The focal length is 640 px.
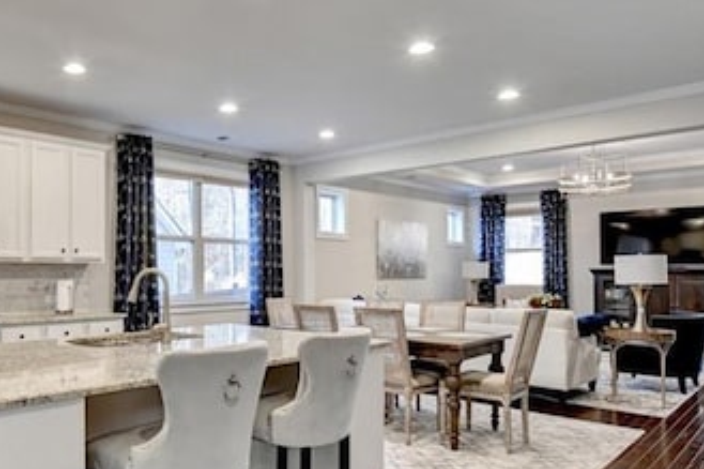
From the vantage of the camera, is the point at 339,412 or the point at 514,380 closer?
the point at 339,412

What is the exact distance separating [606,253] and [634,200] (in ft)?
2.96

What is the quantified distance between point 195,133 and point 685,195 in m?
7.52

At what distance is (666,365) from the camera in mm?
7173

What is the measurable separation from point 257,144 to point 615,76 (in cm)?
352

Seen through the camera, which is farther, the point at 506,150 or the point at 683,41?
the point at 506,150

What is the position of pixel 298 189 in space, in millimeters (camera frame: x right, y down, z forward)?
(-723, -566, 8254)

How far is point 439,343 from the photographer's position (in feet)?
15.7

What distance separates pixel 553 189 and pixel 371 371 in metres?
8.61

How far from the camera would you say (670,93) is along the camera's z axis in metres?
5.73

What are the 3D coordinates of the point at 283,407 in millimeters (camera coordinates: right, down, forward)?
(-301, 743, 2707)

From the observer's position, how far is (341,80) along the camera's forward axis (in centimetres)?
502

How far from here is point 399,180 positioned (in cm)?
1033

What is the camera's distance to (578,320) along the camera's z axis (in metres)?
6.79

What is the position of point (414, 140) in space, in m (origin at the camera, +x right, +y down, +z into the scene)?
(0.61, -1.01, 7.27)

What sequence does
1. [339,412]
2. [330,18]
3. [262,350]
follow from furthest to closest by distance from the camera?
1. [330,18]
2. [339,412]
3. [262,350]

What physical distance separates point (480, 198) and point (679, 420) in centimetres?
691

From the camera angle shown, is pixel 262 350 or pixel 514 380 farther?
pixel 514 380

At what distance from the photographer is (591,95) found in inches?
228

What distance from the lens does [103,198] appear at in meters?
5.52

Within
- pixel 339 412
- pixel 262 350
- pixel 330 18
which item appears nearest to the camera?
pixel 262 350

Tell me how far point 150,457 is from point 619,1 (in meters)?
3.40

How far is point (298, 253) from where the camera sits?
8.18 meters
